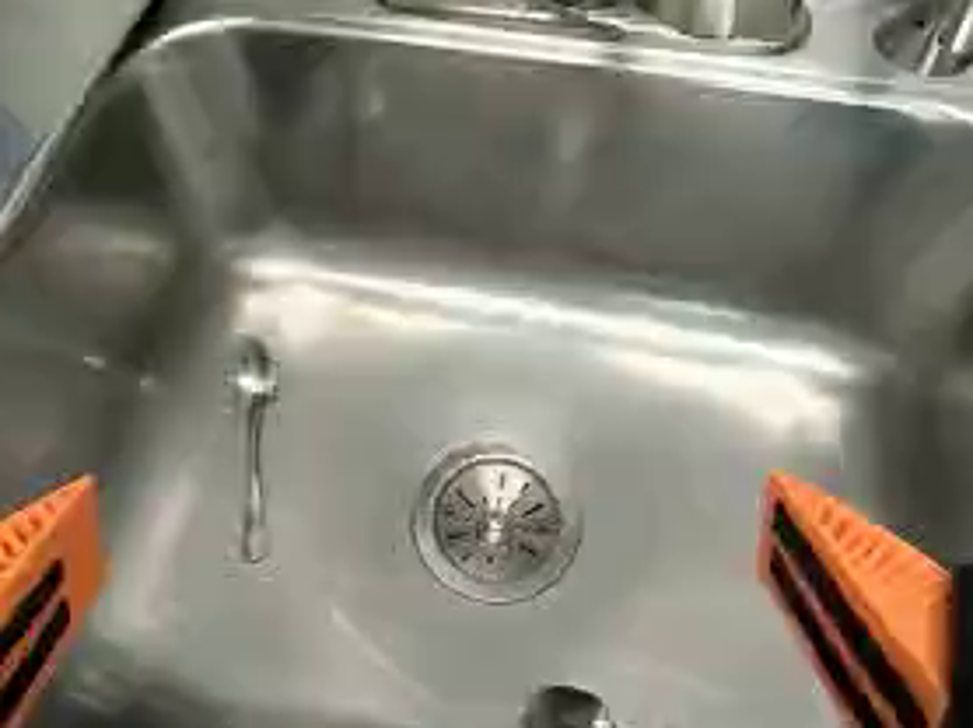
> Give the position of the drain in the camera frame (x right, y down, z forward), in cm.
(5.1, 15.2, 56.1)
